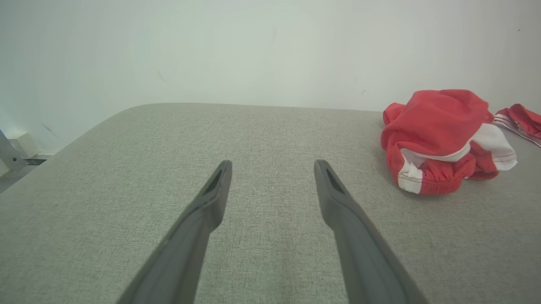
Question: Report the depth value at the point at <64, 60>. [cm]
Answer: approximately 54.5 centimeters

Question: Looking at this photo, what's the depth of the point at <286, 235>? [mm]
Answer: approximately 187 millimeters

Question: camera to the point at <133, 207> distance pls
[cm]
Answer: approximately 20.6 centimeters

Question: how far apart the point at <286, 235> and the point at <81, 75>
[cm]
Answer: approximately 75.8 centimeters

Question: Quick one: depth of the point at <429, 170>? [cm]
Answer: approximately 20.6 centimeters

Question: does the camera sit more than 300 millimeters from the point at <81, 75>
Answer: yep

